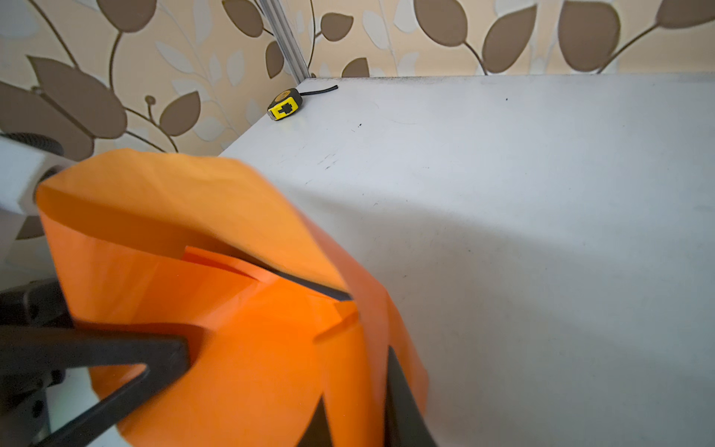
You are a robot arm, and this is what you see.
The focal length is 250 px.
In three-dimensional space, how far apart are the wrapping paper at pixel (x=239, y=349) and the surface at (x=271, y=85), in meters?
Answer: Around 0.736 m.
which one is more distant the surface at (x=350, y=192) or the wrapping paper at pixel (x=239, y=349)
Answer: That's the surface at (x=350, y=192).
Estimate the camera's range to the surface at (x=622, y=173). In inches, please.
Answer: 10.2 in.
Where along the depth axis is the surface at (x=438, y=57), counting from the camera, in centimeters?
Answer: That's 50.1 cm.
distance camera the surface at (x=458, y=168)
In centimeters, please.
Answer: The depth is 32.8 cm.
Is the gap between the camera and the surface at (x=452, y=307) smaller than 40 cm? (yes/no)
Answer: Yes.
